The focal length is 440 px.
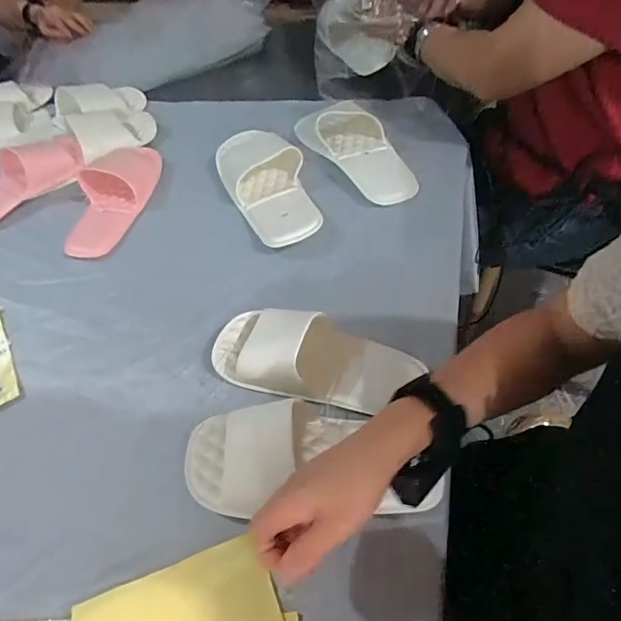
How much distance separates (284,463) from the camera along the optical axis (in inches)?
14.93

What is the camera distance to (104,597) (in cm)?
36.8

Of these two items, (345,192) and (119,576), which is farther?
(345,192)

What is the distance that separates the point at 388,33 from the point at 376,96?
101 mm

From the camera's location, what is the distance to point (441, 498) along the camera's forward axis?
1.296 feet

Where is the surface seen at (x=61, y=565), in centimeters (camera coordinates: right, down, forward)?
(-23.6, 24.1, 42.1)

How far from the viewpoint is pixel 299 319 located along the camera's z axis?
0.482m

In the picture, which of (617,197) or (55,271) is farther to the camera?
(617,197)

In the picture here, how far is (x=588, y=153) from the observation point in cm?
65.6

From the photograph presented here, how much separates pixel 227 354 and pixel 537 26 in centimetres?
53.0

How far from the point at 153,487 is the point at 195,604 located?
12.7 cm

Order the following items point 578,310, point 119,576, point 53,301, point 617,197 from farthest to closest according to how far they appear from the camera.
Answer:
1. point 617,197
2. point 53,301
3. point 119,576
4. point 578,310

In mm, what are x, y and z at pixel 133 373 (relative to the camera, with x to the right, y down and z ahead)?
(-202, 72, 508)

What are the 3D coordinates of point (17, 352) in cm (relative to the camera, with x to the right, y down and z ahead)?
(-35.8, 5.2, 54.3)

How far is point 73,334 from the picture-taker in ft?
1.822

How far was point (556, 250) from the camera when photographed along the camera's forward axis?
2.595 ft

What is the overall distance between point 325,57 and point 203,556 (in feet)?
2.762

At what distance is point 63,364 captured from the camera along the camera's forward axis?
1.732 ft

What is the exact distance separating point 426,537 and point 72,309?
0.495m

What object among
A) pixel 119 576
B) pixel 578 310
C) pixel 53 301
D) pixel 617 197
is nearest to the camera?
pixel 578 310

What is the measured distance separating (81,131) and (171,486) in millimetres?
632

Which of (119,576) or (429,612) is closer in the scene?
(429,612)

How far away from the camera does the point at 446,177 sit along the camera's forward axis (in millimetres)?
662
